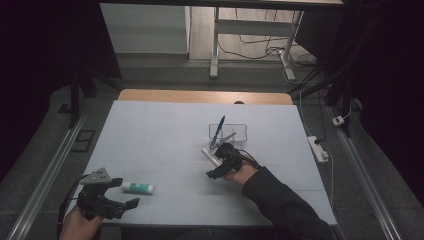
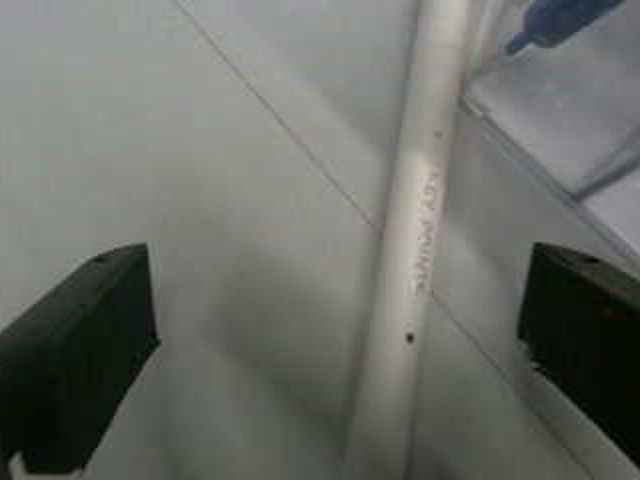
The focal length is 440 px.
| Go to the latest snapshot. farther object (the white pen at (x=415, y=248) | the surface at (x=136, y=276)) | the white pen at (x=415, y=248) |
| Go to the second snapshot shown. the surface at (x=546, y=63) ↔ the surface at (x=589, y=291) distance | 3 in |
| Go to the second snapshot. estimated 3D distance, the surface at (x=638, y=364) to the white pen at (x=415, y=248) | 2 in |
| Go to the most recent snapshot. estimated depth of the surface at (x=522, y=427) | 4 in |
